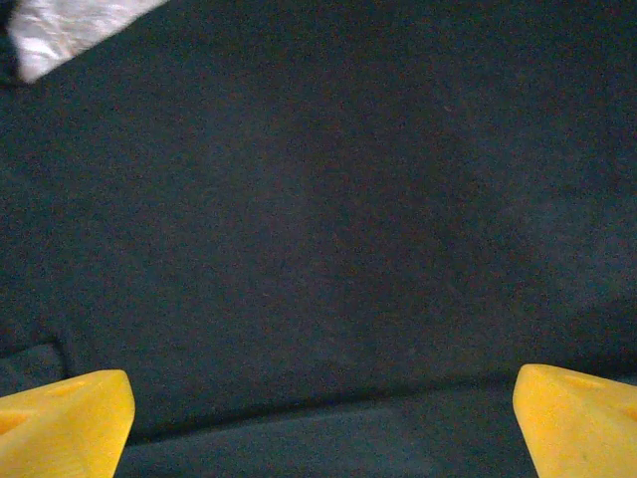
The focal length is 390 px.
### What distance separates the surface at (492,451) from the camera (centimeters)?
22.5 centimeters.

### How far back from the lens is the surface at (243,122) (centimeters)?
25.1 centimeters.

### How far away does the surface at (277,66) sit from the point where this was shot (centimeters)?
23.6 centimeters.

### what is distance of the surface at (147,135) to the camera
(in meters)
0.280 meters.

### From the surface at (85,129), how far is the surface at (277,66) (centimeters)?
17.2 centimeters.

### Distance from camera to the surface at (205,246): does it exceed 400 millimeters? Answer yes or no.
No.

